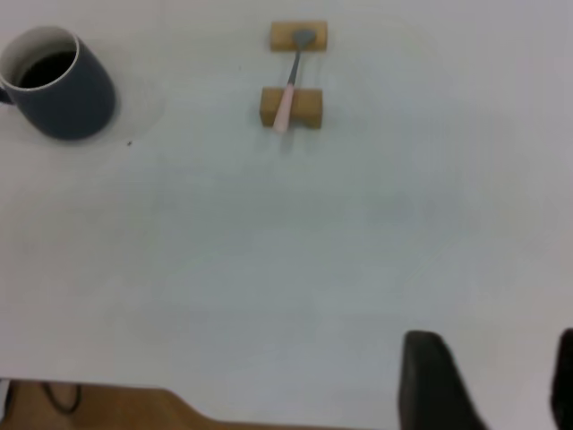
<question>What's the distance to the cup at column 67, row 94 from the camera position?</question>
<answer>about 55.2 cm</answer>
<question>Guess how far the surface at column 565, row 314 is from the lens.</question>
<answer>about 49.1 cm</answer>
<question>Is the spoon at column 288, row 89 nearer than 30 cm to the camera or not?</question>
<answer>no</answer>
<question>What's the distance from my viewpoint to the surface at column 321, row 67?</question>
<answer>about 62.4 cm</answer>
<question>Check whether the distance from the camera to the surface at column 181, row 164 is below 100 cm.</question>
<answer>yes</answer>
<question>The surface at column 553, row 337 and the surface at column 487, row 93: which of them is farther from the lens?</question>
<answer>the surface at column 487, row 93</answer>
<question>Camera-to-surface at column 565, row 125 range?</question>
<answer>about 56.9 cm</answer>
